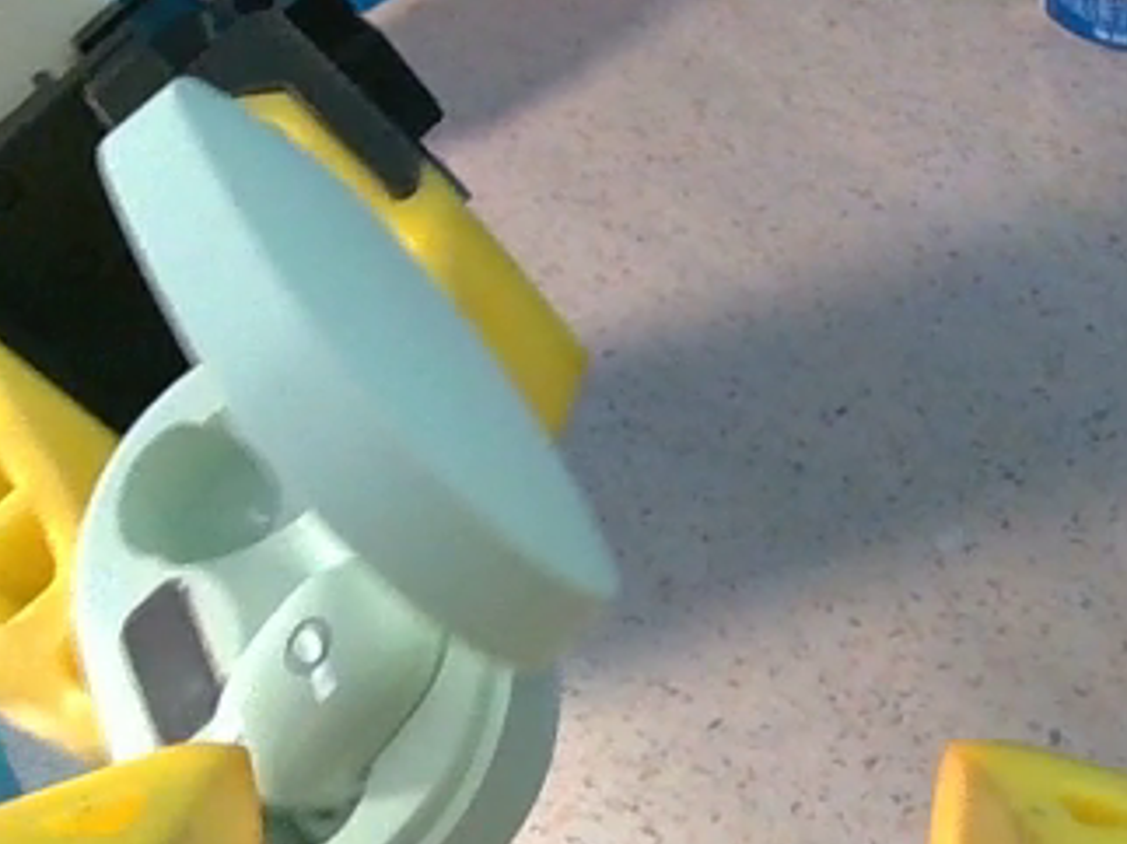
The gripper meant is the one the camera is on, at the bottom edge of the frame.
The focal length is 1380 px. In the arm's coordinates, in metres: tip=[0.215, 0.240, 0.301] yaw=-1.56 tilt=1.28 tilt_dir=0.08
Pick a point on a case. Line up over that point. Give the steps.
Case: at (323, 800)
Spot straight below the gripper: below the picture
Offset right in the picture: about -0.024 m
Offset up in the picture: about 0.008 m
Picture right, in the arm's axes = (cos(yaw), sin(yaw)) = (cos(-1.56), sin(-1.56)) = (0.011, -1.000)
Picture up, in the arm's axes = (-sin(yaw), cos(yaw)) = (1.000, 0.011)
Move = offset right * picture right + offset up * picture up = -0.024 * (0.011, -1.000) + 0.008 * (1.000, 0.011) = (0.008, 0.024) m
New position = tip + move = (0.215, 0.240) + (0.008, 0.024) = (0.223, 0.264) m
Distance to move = sqrt(0.008^2 + 0.024^2) = 0.025 m
Lined up before moving (within 0.02 m)? 0.025 >= 0.02, so no
